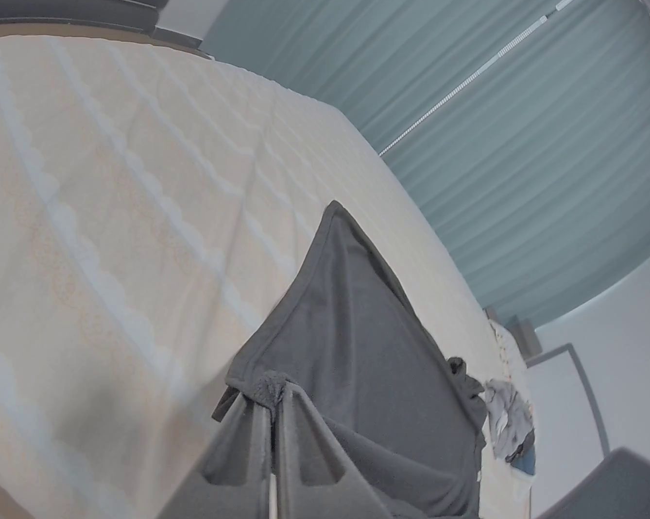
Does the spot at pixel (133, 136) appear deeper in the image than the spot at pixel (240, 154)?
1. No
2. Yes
1. No
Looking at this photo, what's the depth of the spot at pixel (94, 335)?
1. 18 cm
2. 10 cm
2. 10 cm
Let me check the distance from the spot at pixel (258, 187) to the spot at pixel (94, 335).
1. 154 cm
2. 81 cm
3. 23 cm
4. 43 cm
3. 23 cm
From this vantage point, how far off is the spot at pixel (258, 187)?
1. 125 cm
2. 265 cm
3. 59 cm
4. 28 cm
4. 28 cm
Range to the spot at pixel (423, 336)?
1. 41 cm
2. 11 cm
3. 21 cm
1. 41 cm
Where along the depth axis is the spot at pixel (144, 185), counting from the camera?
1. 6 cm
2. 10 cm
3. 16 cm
3. 16 cm
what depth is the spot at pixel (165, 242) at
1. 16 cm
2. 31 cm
1. 16 cm
